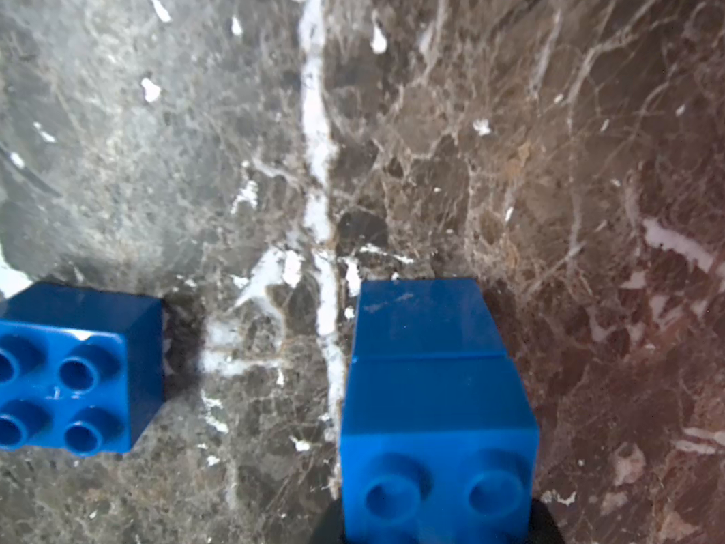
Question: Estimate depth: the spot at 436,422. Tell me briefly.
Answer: Its depth is about 0.074 meters.

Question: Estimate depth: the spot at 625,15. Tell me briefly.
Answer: Its depth is about 0.100 meters.

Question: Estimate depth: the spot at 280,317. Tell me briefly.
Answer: Its depth is about 0.132 meters.

